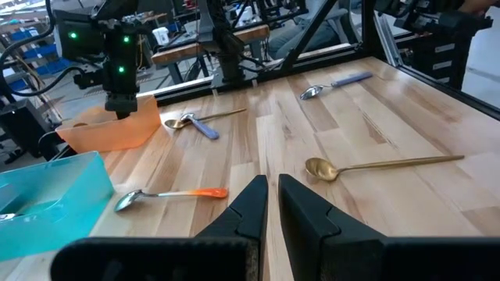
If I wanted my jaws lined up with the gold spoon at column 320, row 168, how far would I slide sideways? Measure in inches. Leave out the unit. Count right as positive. +2.9
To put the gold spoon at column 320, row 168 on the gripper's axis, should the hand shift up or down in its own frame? down
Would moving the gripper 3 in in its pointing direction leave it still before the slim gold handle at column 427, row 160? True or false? true
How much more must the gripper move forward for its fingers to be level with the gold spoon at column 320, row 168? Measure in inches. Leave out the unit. 7.4
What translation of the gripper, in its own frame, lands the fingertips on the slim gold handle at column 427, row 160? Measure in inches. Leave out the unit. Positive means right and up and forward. (+7.7, -2.5, +6.8)
